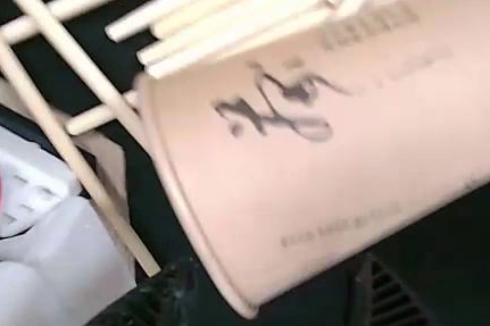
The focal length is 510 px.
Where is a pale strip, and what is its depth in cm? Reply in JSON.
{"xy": [61, 141], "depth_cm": 16.6}
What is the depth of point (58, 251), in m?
0.159
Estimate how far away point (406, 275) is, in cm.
20.6
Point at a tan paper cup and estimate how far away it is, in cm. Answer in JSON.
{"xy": [299, 148], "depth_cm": 11.6}
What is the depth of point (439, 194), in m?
0.124
